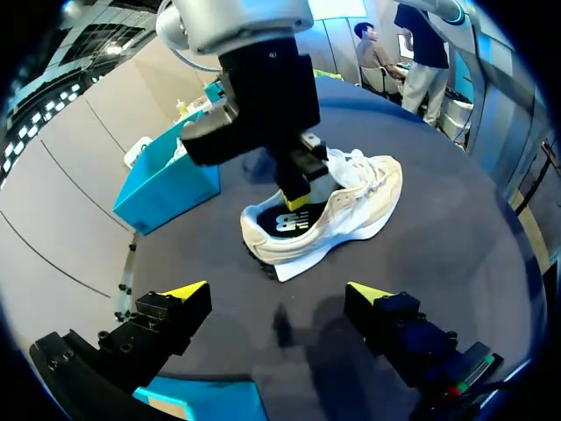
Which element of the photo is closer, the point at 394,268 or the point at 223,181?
the point at 394,268

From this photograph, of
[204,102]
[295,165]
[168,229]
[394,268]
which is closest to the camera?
[295,165]

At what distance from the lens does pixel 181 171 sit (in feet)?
1.192

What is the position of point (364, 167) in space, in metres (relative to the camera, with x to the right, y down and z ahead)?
(0.123, -0.069, 0.241)

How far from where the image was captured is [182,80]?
1.639 m

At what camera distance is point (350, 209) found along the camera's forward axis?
0.224 m

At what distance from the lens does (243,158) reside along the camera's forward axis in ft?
1.659

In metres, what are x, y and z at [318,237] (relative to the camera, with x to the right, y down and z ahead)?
(0.048, 0.027, 0.218)

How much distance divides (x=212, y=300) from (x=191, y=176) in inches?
10.59

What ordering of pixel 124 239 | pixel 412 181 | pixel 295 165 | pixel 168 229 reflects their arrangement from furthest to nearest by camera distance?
pixel 124 239 > pixel 168 229 > pixel 412 181 > pixel 295 165

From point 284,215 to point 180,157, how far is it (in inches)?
10.39

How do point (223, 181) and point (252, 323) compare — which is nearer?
point (252, 323)

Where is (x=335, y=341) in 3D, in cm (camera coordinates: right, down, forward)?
(7.6, 17.1, 20.0)

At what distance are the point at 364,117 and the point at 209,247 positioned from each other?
543 millimetres

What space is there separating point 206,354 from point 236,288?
0.136 metres

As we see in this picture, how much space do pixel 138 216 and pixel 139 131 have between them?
2.232 metres

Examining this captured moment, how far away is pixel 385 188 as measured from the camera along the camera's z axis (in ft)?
0.797

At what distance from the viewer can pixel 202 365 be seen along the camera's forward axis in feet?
0.716

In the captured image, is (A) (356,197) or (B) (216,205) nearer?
(A) (356,197)

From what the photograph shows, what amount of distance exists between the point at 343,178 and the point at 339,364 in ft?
0.789

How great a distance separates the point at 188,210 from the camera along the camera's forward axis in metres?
0.454

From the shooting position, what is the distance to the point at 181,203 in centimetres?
42.8

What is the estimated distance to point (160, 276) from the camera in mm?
354
